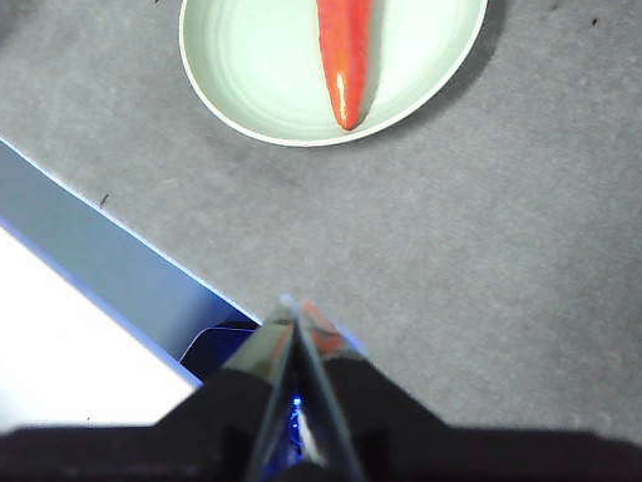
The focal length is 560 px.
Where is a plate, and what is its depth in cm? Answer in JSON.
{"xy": [250, 16], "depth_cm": 40.2}
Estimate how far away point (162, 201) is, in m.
0.38
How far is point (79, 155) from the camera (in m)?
0.41
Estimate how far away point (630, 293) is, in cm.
28.8
